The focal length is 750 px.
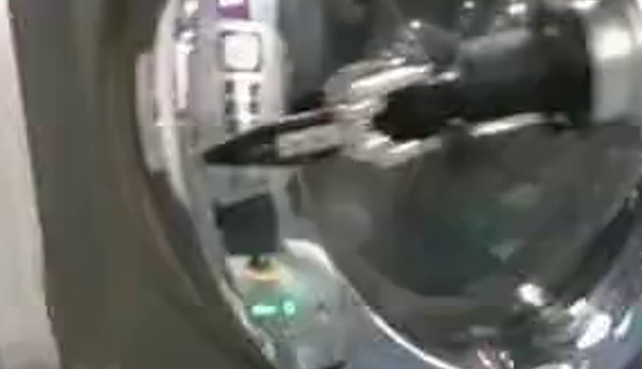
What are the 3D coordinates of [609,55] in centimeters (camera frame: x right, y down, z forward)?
(13.0, -5.8, 33.3)

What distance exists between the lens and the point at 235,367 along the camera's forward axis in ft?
1.903

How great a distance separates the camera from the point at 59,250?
0.568 metres

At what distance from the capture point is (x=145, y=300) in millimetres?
566

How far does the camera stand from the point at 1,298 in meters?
1.455

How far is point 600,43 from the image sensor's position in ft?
1.098

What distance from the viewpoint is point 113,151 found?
1.748 ft

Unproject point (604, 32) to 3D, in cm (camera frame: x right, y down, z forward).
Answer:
(12.9, -6.9, 33.5)

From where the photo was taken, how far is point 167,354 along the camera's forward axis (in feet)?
1.881

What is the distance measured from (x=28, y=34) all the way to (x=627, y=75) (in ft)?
1.423

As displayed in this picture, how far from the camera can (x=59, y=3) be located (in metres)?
0.546

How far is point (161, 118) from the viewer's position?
0.509 meters

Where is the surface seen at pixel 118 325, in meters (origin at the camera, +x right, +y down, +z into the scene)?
(-0.152, 0.107, 0.563)

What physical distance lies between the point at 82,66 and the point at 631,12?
14.77 inches
